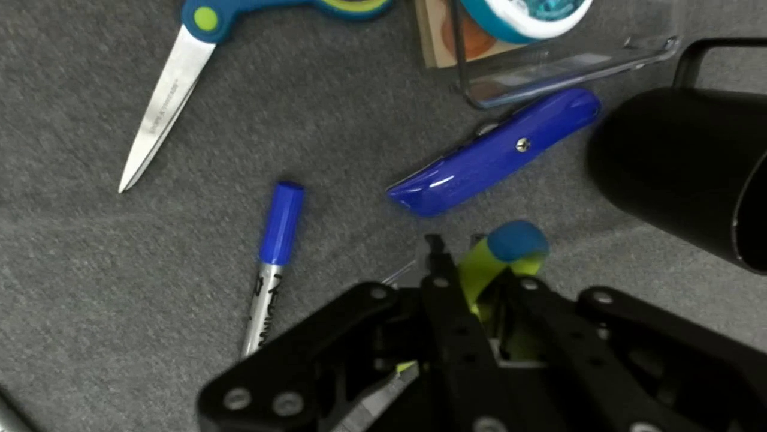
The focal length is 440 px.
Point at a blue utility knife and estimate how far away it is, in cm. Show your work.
Pixel: (497, 156)
Endpoints: (406, 207), (594, 95)
Span in pixels = sqrt((594 - 406)^2 + (207 - 95)^2) = 219 px
Real span ≈ 13.0 cm
Depth = focal length * real span / span in pixels = 440 * 13.0 / 219 = 26.1 cm
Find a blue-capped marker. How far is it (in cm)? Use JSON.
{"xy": [282, 225], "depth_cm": 23.7}
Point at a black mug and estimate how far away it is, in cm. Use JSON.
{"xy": [678, 162], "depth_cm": 22.4}
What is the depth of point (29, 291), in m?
0.23
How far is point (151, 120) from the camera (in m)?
0.21
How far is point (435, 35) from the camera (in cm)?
21.3
